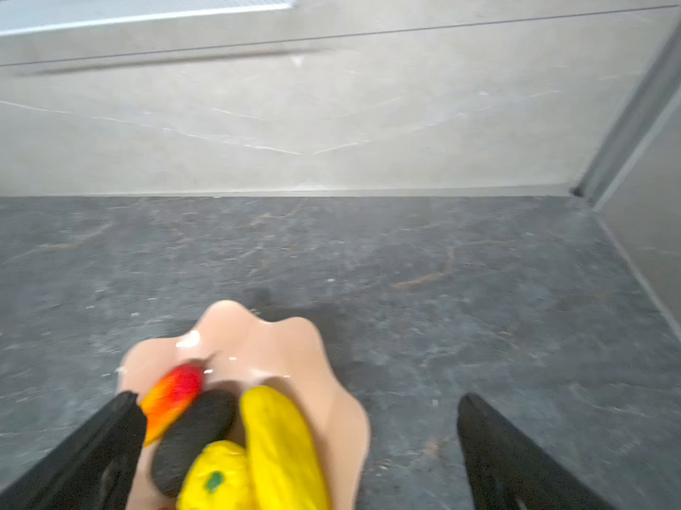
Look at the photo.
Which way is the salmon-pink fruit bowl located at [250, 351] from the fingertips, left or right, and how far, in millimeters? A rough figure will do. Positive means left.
57

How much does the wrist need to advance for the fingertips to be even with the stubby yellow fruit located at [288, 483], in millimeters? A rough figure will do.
81

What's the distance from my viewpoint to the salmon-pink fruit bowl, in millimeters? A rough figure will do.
355

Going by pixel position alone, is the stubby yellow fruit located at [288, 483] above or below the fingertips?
below

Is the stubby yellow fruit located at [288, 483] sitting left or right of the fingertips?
left

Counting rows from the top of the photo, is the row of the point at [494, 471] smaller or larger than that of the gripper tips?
larger

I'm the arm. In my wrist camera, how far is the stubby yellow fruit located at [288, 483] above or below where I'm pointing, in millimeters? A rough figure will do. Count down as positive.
204

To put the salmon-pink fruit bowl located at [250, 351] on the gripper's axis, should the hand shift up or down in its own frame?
down

